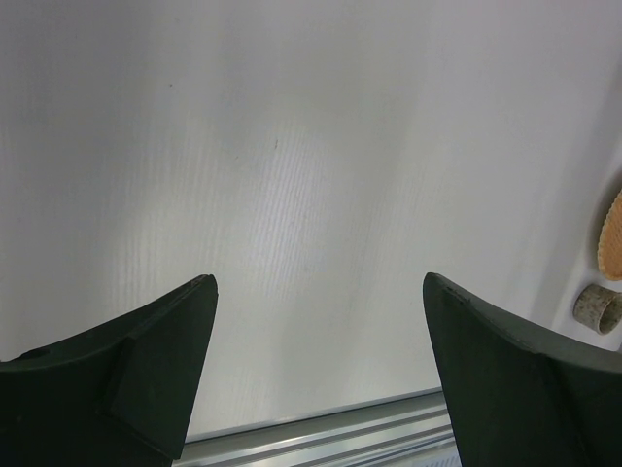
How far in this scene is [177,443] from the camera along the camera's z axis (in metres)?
0.109

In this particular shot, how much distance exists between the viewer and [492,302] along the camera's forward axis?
0.487m

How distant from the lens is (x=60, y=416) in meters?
0.061

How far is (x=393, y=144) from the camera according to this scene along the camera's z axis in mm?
344

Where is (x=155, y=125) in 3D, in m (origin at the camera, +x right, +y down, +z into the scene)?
(-0.108, -0.074, 0.256)

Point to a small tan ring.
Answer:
(597, 307)

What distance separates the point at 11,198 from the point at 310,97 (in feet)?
0.701

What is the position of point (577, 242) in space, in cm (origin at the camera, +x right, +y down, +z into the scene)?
(37.3, 1.2, 53.5)

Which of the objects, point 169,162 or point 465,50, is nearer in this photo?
point 169,162

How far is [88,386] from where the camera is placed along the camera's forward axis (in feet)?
0.223

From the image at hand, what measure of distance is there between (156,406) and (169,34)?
234 millimetres

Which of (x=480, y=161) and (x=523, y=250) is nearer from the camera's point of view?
(x=480, y=161)

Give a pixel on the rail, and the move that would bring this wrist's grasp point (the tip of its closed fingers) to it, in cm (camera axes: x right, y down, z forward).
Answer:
[321,443], offset (0.5, 22.0, 28.2)

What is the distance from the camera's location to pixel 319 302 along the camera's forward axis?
363mm

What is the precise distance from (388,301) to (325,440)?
0.593 ft

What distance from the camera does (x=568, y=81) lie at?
0.422 meters

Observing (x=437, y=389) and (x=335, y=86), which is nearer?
(x=335, y=86)

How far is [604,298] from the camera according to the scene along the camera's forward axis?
570 millimetres

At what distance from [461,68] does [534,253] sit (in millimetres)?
275
